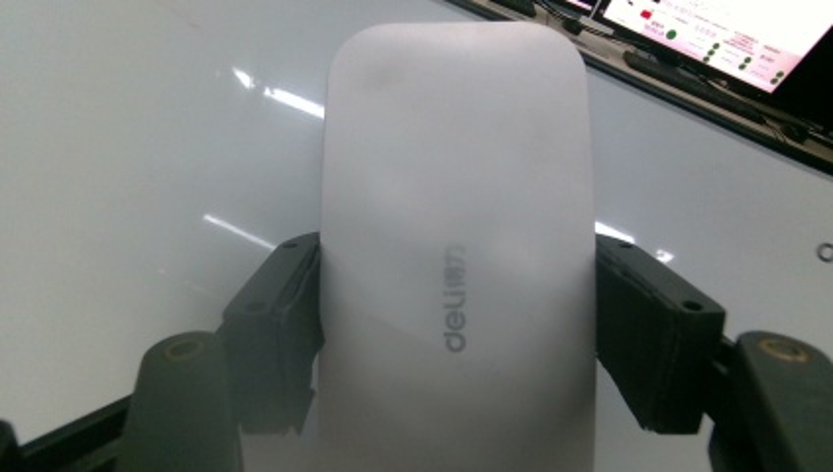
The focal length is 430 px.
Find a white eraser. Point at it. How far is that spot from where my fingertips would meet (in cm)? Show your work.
Where the fingertips would meet: pixel (449, 260), depth ≈ 11.2 cm
White eraser: pixel (458, 370), depth ≈ 8.6 cm
Forward = object depth − fingertip depth = 8.6 − 11.2 = -2.6 cm
Right of the fingertips ≈ 0.0 cm
Down from the fingertips ≈ 2.1 cm
Straight-line distance = √(forward² + right² + down²) = √((-2.6)² + 0.0² + 2.1²) = 3.3 cm
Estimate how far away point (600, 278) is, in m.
0.088
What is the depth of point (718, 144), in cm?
13.6
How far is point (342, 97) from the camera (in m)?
0.096
